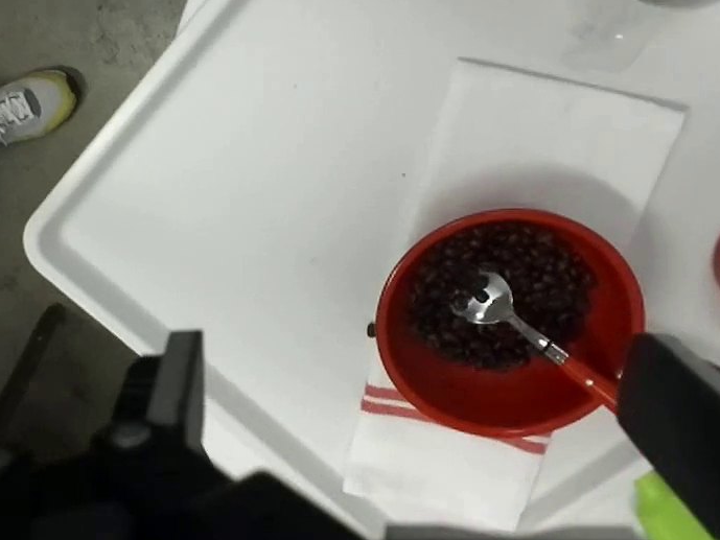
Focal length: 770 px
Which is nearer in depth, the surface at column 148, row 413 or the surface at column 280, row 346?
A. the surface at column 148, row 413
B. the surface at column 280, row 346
A.
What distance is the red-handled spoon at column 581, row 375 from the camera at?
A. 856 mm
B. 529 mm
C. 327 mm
B.
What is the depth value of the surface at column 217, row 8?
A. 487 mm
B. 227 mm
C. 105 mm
A.
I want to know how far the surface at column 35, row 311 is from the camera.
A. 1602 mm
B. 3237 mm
A.
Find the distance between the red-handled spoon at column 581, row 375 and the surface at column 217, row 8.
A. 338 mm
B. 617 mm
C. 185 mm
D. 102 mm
A.
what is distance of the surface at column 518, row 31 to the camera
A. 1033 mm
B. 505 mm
B.
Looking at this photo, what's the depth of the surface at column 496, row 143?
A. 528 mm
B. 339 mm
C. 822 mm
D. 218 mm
A.
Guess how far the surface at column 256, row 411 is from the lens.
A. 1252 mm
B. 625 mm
B.
